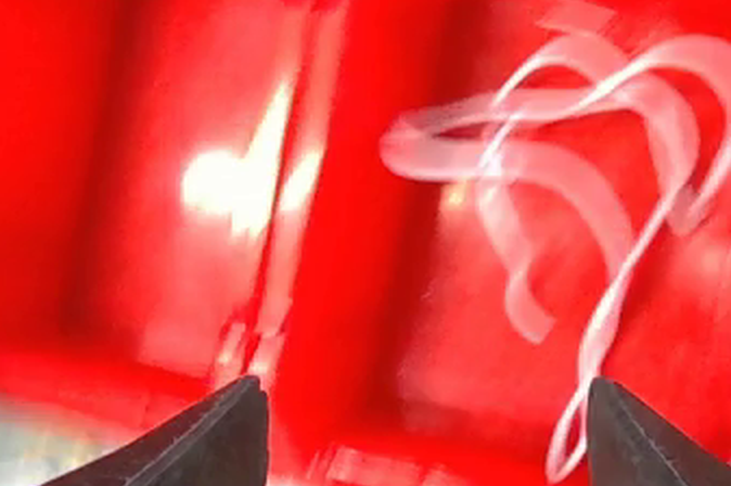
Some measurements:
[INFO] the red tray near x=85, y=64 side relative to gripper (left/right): Left
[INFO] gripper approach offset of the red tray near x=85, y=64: 6.5in
